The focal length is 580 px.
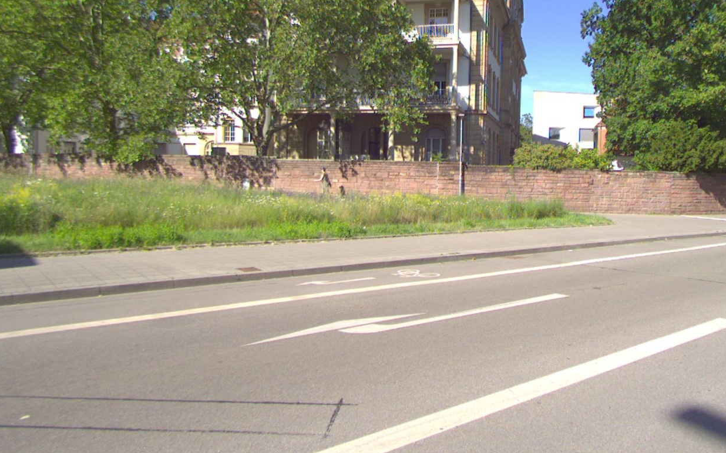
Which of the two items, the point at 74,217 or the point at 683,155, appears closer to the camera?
the point at 74,217

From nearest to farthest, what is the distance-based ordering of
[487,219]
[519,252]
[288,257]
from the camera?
1. [288,257]
2. [519,252]
3. [487,219]

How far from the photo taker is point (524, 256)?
42.3 ft

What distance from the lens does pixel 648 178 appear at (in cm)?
3012

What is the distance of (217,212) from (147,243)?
2896 mm

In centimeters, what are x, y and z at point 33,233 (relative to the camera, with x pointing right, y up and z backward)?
(-625, -11, -1159)

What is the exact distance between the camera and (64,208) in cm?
1241

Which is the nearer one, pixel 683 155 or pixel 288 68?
pixel 288 68

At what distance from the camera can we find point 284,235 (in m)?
13.4

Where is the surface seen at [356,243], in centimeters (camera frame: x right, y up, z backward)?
(-12, -36, -1335)

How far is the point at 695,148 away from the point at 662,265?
22876 mm

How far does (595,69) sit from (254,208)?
31.4m

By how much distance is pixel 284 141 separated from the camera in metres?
46.4

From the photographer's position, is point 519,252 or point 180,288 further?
point 519,252

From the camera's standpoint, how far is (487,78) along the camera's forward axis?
41.3 m

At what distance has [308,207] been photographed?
16.0m

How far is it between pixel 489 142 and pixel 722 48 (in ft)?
60.2

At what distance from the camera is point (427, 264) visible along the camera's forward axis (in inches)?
452

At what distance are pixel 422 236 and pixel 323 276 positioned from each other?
5.70 metres

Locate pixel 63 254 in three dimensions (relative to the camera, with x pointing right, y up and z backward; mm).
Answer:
(-5176, -457, -10577)

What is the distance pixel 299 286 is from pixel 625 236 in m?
11.8

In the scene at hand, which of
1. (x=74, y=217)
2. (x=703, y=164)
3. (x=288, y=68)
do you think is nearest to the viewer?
(x=74, y=217)

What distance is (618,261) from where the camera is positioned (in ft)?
39.6
